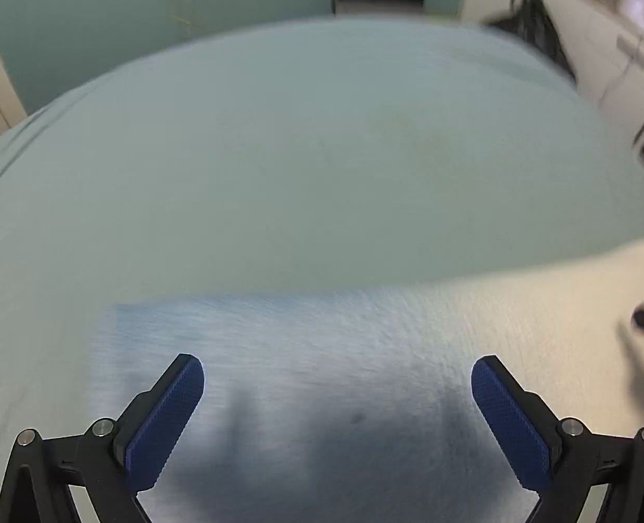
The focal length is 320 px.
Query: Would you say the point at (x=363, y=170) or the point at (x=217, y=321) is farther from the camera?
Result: The point at (x=363, y=170)
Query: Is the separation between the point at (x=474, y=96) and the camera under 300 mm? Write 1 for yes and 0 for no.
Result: 0
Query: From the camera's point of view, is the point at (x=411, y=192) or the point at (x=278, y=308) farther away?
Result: The point at (x=411, y=192)
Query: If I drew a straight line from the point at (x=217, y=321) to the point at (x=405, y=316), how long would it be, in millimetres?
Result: ~119 mm
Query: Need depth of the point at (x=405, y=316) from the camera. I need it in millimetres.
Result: ~198 mm
